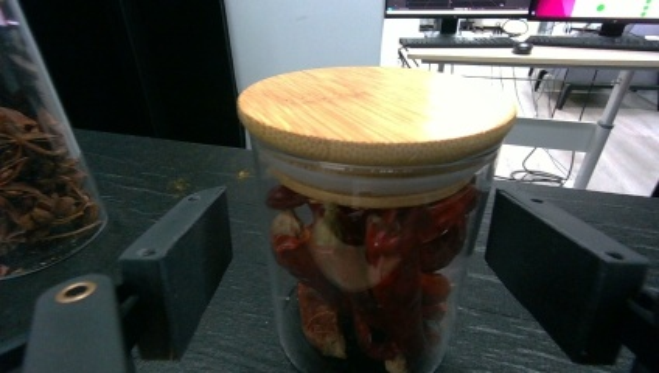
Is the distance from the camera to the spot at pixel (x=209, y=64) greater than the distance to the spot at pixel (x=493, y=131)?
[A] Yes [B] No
[A]
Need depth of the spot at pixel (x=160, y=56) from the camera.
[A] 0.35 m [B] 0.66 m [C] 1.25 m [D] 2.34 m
[C]
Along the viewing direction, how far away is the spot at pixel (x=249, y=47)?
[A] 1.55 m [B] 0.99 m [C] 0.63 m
[A]
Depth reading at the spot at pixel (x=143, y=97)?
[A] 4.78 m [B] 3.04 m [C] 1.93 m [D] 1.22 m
[D]
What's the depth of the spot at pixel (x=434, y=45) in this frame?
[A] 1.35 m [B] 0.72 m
[A]
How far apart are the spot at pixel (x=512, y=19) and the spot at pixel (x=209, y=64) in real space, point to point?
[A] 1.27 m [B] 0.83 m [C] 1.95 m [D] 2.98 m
[A]
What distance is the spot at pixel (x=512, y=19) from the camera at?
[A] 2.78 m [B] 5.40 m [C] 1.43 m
[C]
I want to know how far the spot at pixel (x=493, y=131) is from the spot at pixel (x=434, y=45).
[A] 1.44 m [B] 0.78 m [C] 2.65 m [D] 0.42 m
[A]
